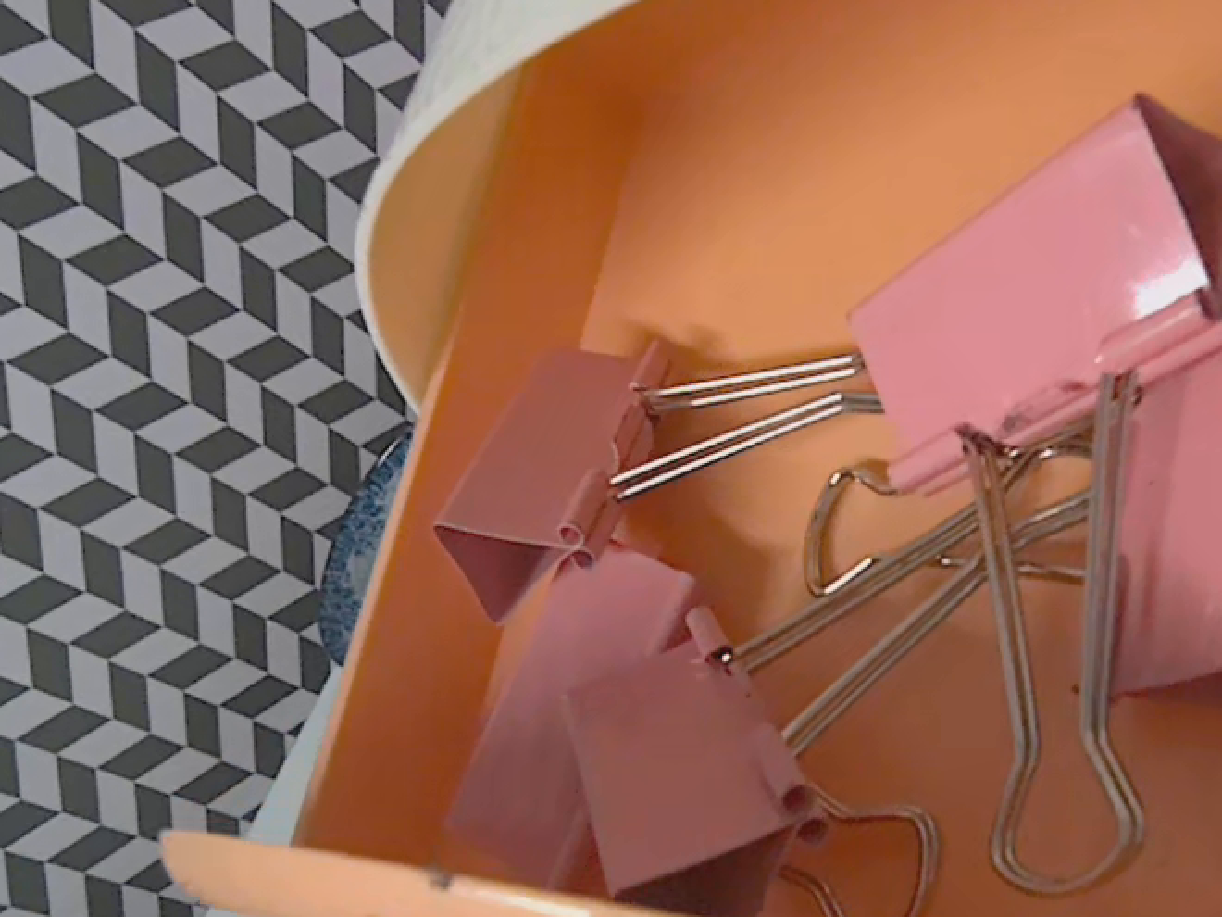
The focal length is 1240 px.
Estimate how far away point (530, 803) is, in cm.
17.9
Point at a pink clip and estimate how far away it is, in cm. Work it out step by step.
Position in the image: (1058, 297)
Endpoints: (999, 198), (1100, 383)
Span in pixels = √((1100 - 999)² + (383 - 198)²) = 211 px
True span ≈ 2.6 cm
Depth = focal length × true span / span in pixels = 1240 × 2.6 / 211 = 15.3 cm
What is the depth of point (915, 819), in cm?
15.3
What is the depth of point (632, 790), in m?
0.16
